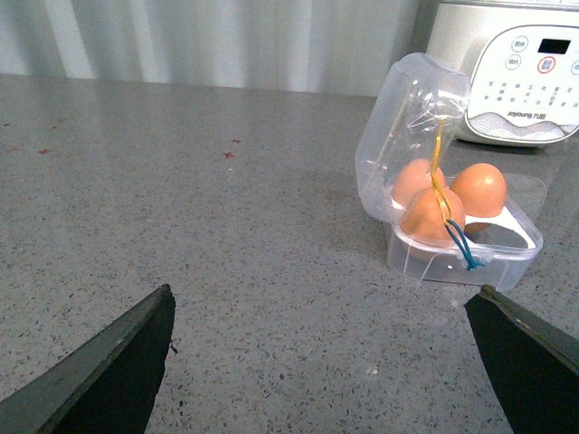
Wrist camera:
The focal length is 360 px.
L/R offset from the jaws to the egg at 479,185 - 13.7 cm right
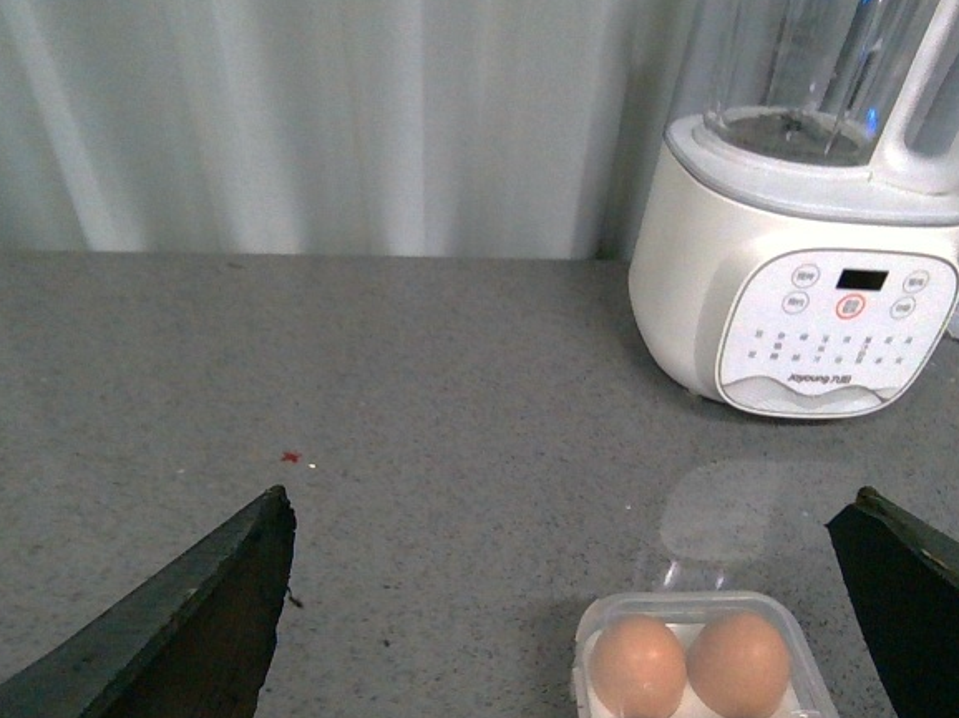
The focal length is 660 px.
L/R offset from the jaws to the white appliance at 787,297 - 17.8 cm right
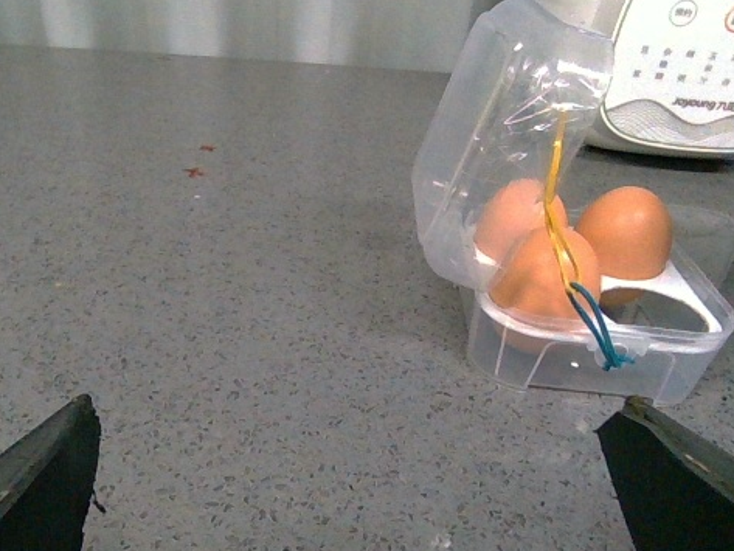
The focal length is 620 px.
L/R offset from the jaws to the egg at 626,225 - 13.9 cm right
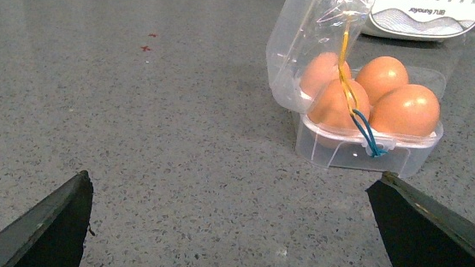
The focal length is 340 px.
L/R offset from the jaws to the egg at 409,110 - 13.6 cm right
